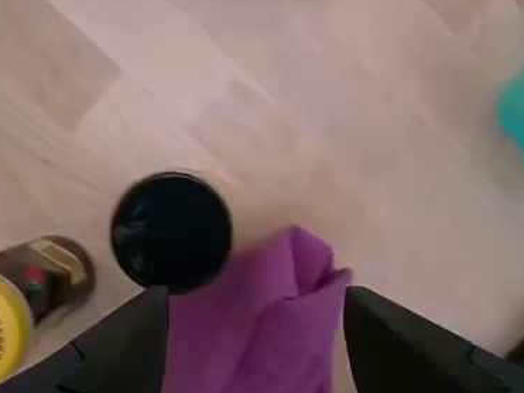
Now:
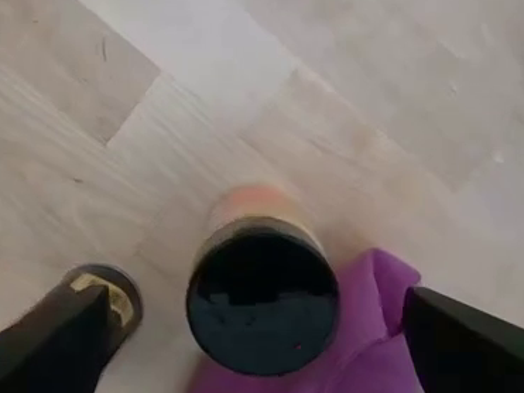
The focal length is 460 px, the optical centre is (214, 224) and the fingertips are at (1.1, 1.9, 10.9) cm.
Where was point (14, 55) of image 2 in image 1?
out of view
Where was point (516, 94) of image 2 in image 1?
[416, 106]
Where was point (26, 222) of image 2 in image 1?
out of view
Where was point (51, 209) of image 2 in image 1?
[19, 186]
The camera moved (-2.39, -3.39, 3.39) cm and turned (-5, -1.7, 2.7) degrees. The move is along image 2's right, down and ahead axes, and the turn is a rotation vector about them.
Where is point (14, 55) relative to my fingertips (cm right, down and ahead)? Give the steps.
Match in image 1: out of view, so can't triangulate
Depth by eye ≈ 22.8 cm
Right of the camera = (x - centre x) * depth / focal length = (14 - 214) * 22.8 / 460 = -9.9 cm
Down from the camera = (y - centre y) * depth / focal length = (55 - 224) * 22.8 / 460 = -8.4 cm
Offset = (right, down, depth) - fingertips = (-9.9, -8.4, 22.8) - (1.1, 1.9, 10.9) = (-11.0, -10.3, 11.9) cm
Would closing now pinch that exact spot? no
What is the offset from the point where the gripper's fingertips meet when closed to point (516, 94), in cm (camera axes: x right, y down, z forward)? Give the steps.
Match in image 1: (416, 106)
Lens distortion: small
Corrected for the turn = (416, 106) rotated by (5, 1.7, -2.7) degrees = (431, 50)
Shift in x = 431 - 516 = -85 px
Pixels from centre = 431 - 214 = 217 px
Depth = (focal length * move right - pixels from centre * move ahead) / shift = (460 * (-2.39) - 217 * 3.39) / (-85) = (-1099.4 - 735.63) / (-85) = -1835.03 / (-85) = 21.6 cm
Right of the camera ≈ 14.3 cm
Down from the camera ≈ -6.2 cm
Offset = (right, down, depth) - fingertips = (14.3, -6.2, 21.6) - (1.1, 1.9, 10.9) = (13.2, -8.1, 10.7) cm
Would closing now pinch that exact spot? no
